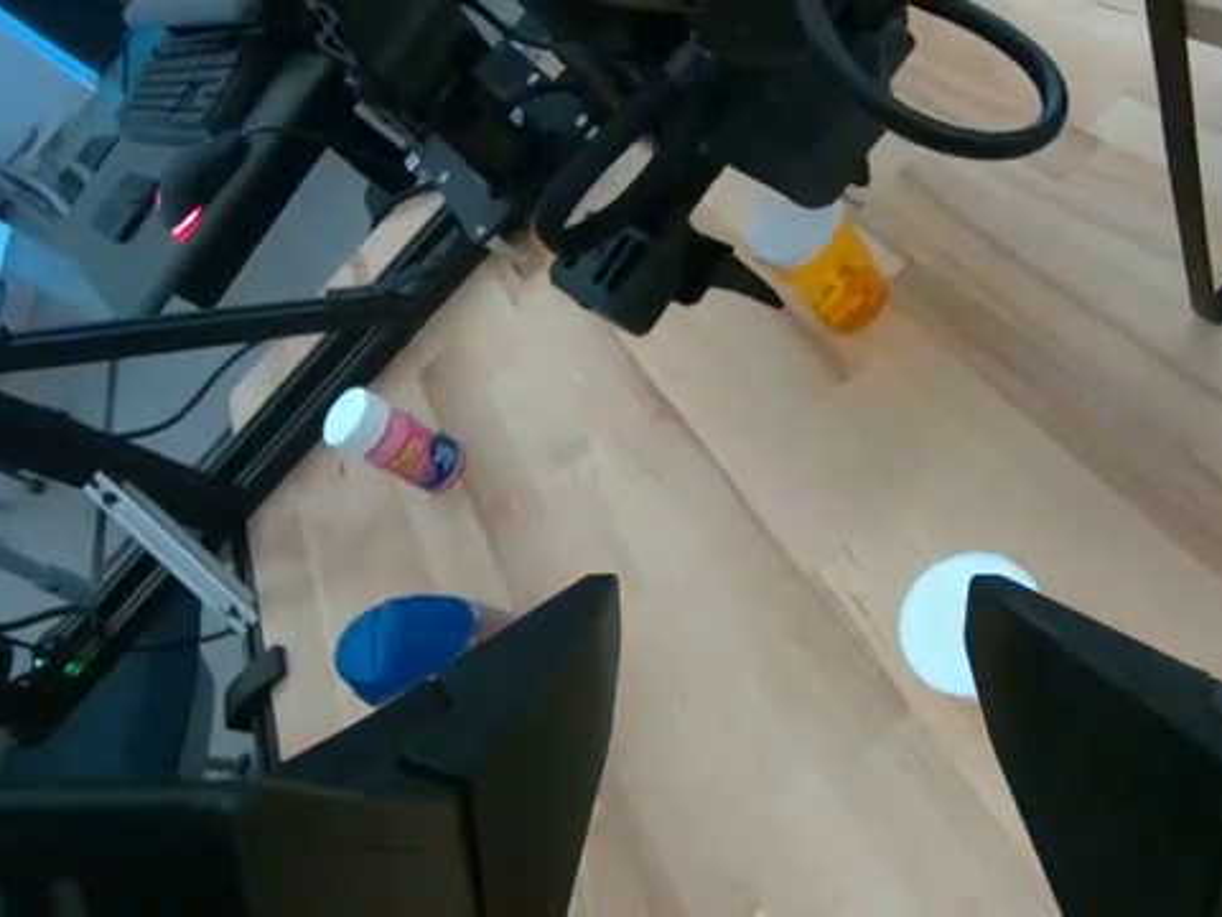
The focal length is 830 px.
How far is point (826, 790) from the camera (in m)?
0.320
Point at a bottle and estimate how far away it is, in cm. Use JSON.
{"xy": [808, 240], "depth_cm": 35.9}
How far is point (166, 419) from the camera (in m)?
0.653
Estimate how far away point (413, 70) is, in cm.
51.6
